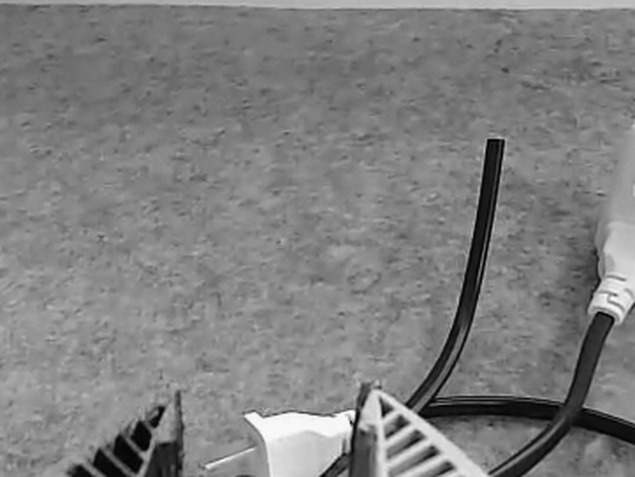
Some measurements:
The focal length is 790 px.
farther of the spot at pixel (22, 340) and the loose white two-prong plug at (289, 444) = the spot at pixel (22, 340)
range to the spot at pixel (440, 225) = 0.281 m
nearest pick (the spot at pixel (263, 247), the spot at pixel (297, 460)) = the spot at pixel (297, 460)
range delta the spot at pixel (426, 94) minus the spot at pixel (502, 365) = 0.115 m
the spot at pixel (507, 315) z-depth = 0.247 m
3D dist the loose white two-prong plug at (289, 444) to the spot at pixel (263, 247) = 0.097 m
